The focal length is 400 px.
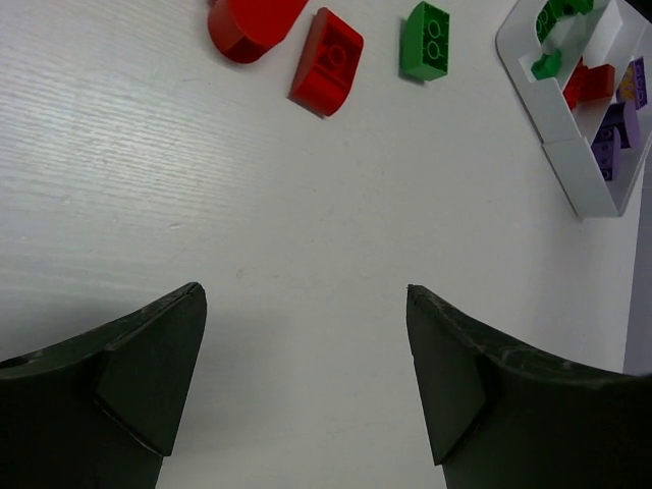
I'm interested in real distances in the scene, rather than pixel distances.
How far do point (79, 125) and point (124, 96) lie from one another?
0.03 m

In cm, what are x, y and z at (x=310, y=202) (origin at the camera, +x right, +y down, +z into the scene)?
(-0.6, -3.2, 27.5)

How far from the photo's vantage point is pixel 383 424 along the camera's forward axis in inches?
12.84

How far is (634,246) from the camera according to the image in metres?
0.61

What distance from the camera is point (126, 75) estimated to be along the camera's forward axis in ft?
0.68

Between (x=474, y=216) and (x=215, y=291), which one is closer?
(x=215, y=291)

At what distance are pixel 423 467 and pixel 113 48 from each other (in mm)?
391

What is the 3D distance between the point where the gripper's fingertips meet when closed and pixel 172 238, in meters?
0.11

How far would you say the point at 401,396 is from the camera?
336 mm

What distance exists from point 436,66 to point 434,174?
8.6 cm

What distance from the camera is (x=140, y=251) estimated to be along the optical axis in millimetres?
216

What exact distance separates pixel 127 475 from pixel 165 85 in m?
0.20

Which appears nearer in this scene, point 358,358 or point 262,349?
point 262,349

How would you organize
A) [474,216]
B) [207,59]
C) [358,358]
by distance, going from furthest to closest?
[474,216]
[358,358]
[207,59]

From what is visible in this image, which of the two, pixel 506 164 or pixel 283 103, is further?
pixel 506 164

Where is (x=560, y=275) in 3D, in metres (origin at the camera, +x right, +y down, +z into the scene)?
(0.294, 0.033, 0.481)

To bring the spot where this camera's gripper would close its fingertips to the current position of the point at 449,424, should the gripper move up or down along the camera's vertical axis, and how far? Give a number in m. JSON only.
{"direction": "down", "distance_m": 0.027}

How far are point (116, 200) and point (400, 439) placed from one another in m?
0.29

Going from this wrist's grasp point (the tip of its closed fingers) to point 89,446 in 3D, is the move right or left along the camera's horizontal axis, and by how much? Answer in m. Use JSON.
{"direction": "left", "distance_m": 0.038}

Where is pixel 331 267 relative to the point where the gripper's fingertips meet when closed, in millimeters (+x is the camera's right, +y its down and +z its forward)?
(15, -3, 138)

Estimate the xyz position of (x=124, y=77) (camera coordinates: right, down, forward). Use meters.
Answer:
(-0.101, -0.089, 0.207)

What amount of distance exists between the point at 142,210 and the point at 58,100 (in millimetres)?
64

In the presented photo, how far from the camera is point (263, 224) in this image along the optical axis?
25.6 centimetres

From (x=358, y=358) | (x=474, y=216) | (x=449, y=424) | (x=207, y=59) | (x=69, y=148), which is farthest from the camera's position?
(x=474, y=216)

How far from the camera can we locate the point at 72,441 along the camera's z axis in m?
0.07

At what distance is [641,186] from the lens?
0.62 metres

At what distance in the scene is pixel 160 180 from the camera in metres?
0.22
